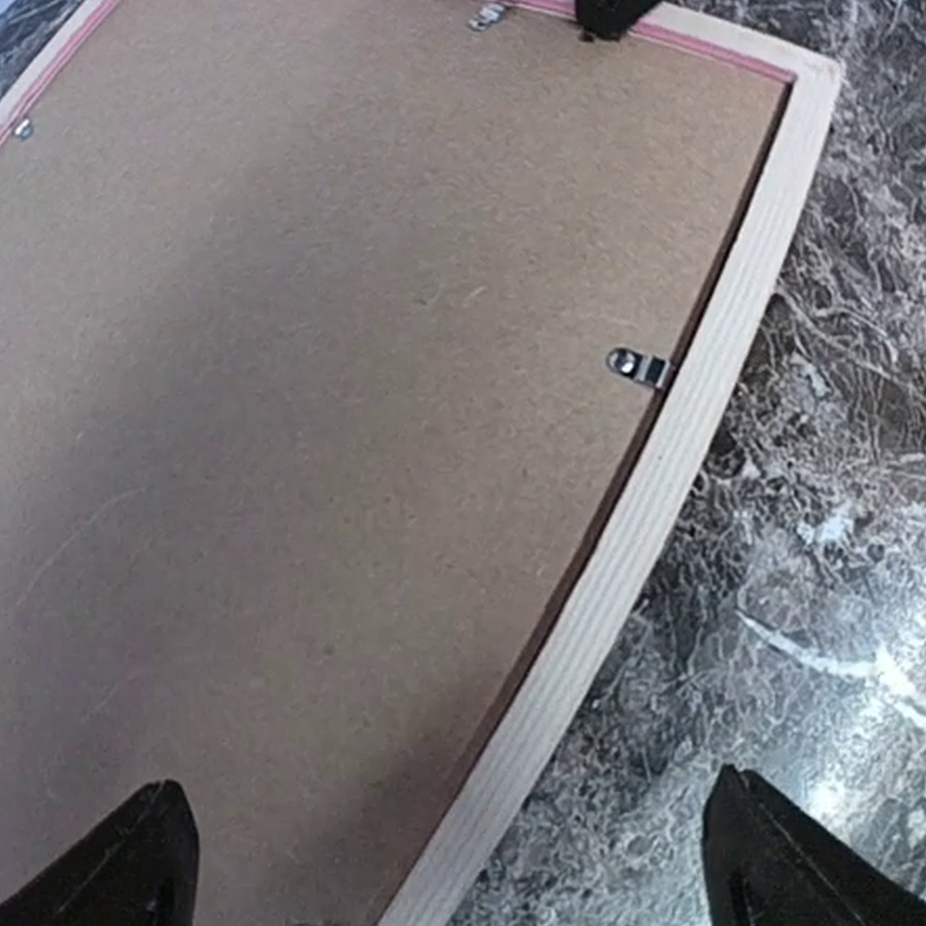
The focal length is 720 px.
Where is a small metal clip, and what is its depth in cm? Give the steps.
Pixel: (650, 371)
Opposite edges: (607, 357), (671, 378)
Size in pixels = sqrt((671 - 607)^2 + (378 - 357)^2) = 67 px
True size ≈ 2.0 cm
Distance = focal length * true size / size in pixels = 720 * 2.0 / 67 = 21.5 cm
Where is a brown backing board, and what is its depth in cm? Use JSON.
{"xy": [227, 449], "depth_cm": 21.8}
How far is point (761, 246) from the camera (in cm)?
20.4
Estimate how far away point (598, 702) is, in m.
0.183
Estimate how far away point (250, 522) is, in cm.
21.0
